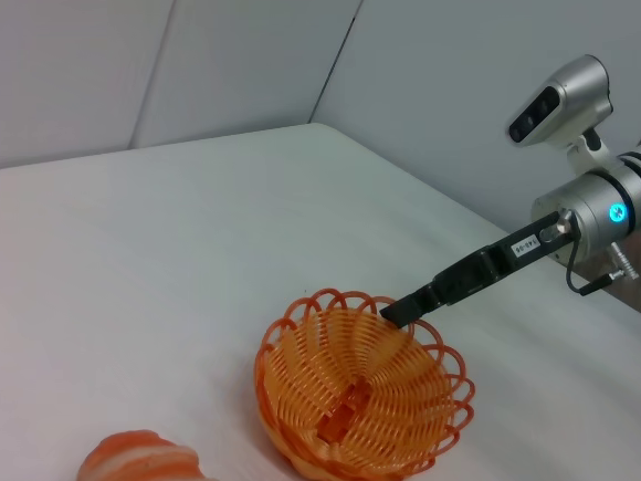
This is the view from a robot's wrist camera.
- The surface at <182, 142> closer than 0.4m to the lens? Return a boolean.
- False
- Range to the surface at <49, 349>? Answer in a sentence.
- The surface at <49, 349> appears at a camera distance of 0.37m.
- Give me the depth of the surface at <413, 33>. Answer in a sentence.
- In this image, the depth of the surface at <413, 33> is roughly 0.86m.
- So which is further, the surface at <633, 158> or the surface at <620, 7>? Answer in a sentence.
- Between the surface at <633, 158> and the surface at <620, 7>, the more distant from the lens is the surface at <620, 7>.
- Give the depth of the surface at <443, 323> relative to the camera. Answer in a sentence.
- The surface at <443, 323> lies at roughly 0.59m from the camera.
- What's the depth to the surface at <310, 326>? Answer in a sentence.
- From the viewpoint of this photo, the surface at <310, 326> is 0.44m away.
- distance the surface at <620, 7> and the surface at <49, 349>
Answer in a sentence.
- The distance from the surface at <620, 7> to the surface at <49, 349> is 0.68m.
